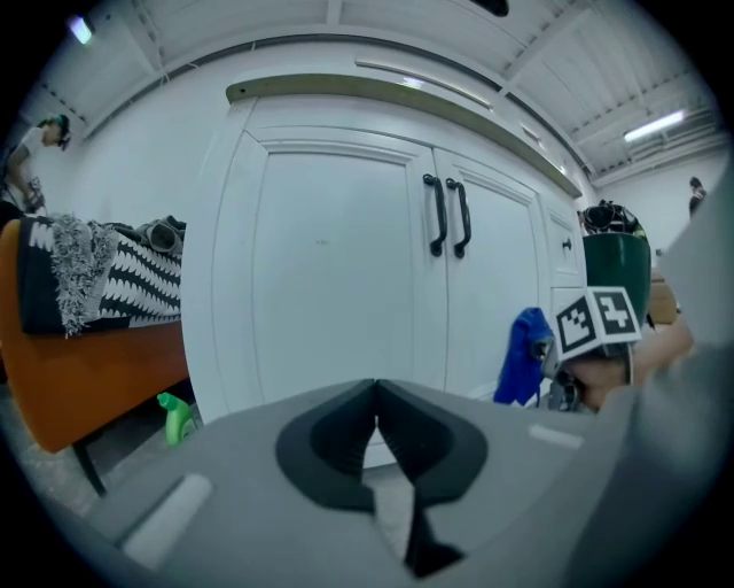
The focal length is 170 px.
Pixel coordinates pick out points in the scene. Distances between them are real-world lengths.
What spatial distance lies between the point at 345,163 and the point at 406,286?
0.18 m

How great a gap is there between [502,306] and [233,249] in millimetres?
390

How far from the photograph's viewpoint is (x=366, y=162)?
202 millimetres

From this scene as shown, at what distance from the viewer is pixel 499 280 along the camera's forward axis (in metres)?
0.24

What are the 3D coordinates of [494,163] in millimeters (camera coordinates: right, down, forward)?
(250, -259, 252)

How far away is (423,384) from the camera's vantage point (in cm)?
20.9

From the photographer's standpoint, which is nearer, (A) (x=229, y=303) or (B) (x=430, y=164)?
(A) (x=229, y=303)

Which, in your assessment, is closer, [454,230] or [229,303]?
[229,303]

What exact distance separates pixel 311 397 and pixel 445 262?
215 millimetres

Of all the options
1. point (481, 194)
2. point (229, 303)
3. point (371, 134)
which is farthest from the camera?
point (481, 194)

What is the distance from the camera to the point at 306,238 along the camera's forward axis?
185mm

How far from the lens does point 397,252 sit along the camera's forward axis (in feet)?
0.68

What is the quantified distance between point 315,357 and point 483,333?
0.24m

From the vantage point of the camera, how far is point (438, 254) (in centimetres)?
21.5

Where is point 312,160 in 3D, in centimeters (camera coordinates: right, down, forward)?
(-7.5, -17.3, 18.7)

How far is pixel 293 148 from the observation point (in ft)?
0.59

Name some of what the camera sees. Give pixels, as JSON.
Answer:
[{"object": "cloth", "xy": [525, 356]}]

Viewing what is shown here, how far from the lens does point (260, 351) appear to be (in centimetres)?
17.2
